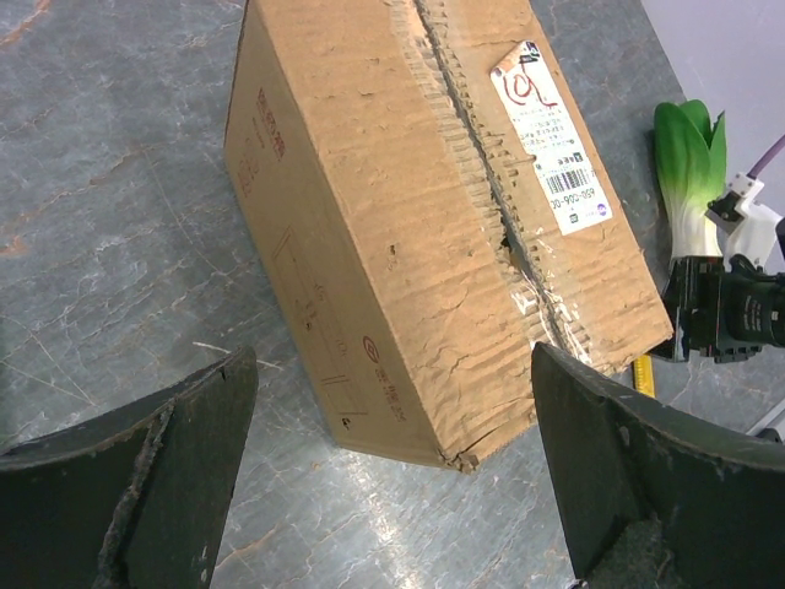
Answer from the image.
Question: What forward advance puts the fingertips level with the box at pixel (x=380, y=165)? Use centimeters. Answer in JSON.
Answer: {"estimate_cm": 12.2}

